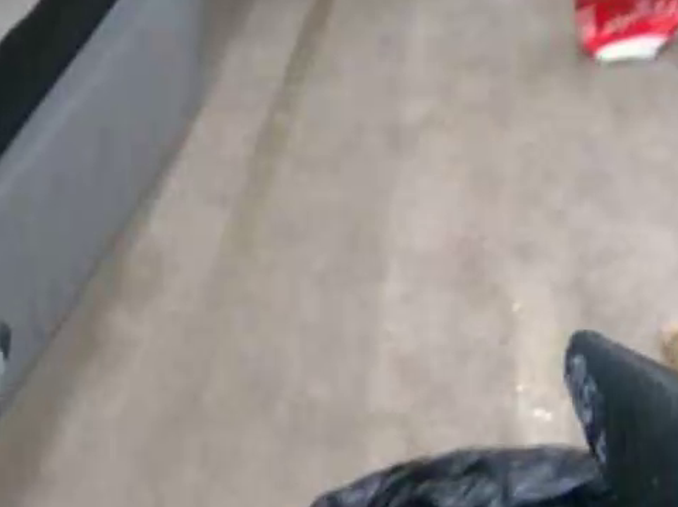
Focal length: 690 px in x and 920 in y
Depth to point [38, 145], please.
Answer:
Approximately 630 millimetres.
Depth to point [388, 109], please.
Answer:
Approximately 1014 millimetres.
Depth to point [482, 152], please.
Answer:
Approximately 919 millimetres.
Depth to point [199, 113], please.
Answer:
Approximately 1048 millimetres.
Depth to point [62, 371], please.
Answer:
Approximately 693 millimetres.
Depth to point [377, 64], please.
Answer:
Approximately 1109 millimetres.
